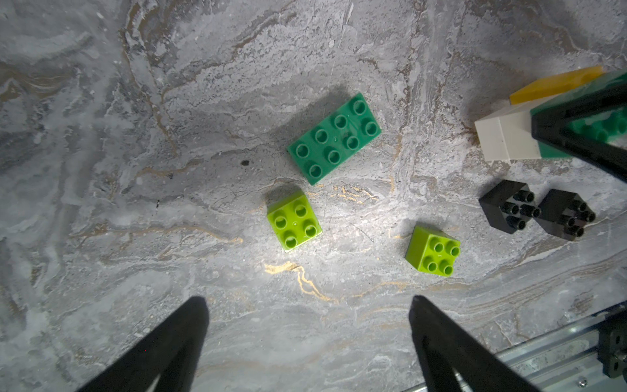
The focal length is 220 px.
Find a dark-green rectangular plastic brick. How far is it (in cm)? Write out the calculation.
Pixel: (349, 128)
Edge pixels: (299, 167), (371, 112)
Apparent size = √((371 − 299)² + (167 − 112)²) = 91 px
Actual size ≈ 6.0 cm
Depth = focal length × actual size / apparent size = 220 × 6.0 / 91 = 14.5 cm
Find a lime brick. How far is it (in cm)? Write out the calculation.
Pixel: (432, 253)
Edge pixels: (426, 272), (440, 231)
Apparent size = √((440 − 426)² + (272 − 231)²) = 43 px
Actual size ≈ 3.3 cm
Depth = focal length × actual size / apparent size = 220 × 3.3 / 43 = 16.9 cm
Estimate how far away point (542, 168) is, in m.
0.205
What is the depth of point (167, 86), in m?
0.146
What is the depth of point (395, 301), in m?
0.205
